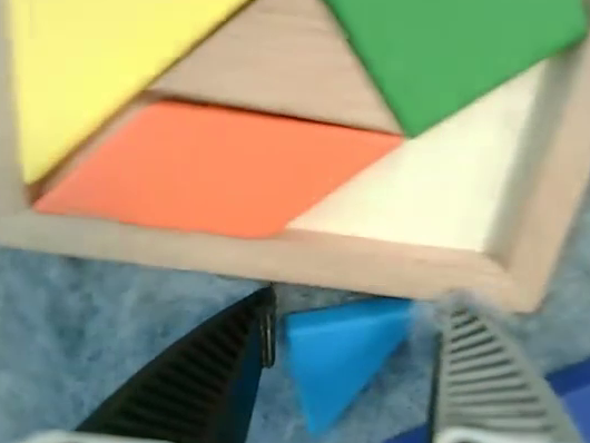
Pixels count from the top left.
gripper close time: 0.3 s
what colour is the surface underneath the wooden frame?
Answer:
mottled greyish blue
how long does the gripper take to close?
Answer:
0.3 s
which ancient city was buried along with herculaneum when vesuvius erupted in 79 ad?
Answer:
pompeii
What is the distance between the camera and the orange parallelogram located at [208, 167]?
Answer:
Roughly 10.1 centimeters.
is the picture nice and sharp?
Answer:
no, it's a bit soft and blurry.
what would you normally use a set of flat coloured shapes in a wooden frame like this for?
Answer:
it's a puzzle where you fit the shapes together to fill the frame or make pictures.
